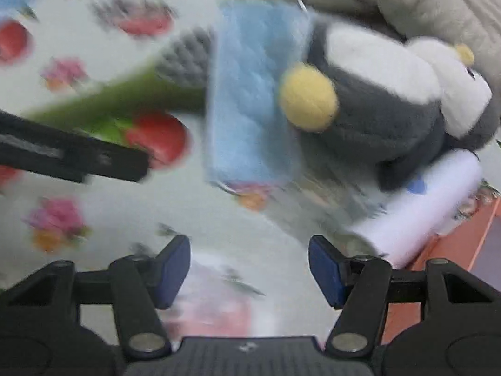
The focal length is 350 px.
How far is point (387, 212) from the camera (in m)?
0.286
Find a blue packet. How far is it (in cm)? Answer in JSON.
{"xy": [263, 39], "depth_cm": 31.9}
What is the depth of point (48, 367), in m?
0.046
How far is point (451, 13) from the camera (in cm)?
43.2
